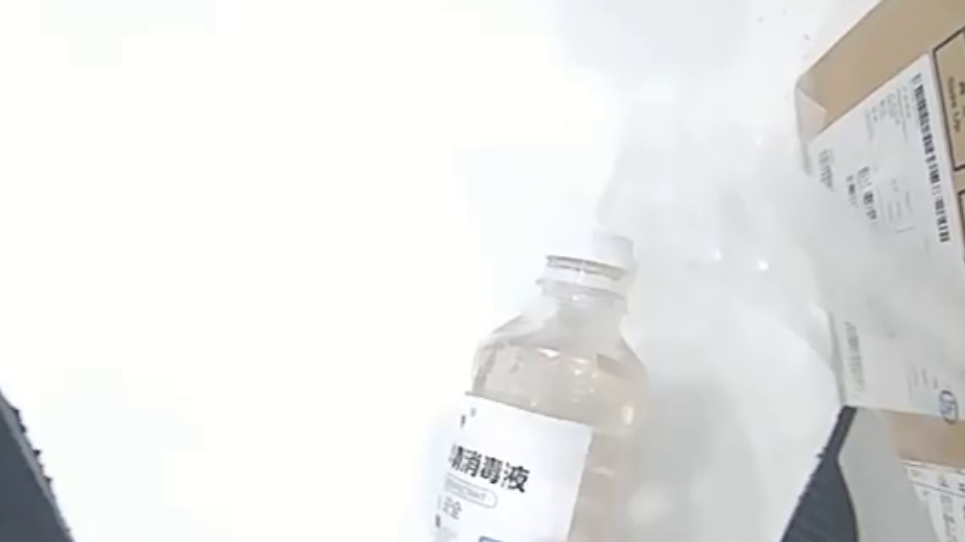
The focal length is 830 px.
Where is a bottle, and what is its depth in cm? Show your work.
Pixel: (525, 529)
Edge pixels: (445, 468), (623, 509)
Apparent size = √((623 - 445)² + (509 - 468)²) = 183 px
Physical size ≈ 6.2 cm
Depth = focal length × physical size / apparent size = 830 × 6.2 / 183 = 28.1 cm
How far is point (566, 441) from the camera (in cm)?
26.4
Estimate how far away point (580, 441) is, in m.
0.265
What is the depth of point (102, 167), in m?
0.349
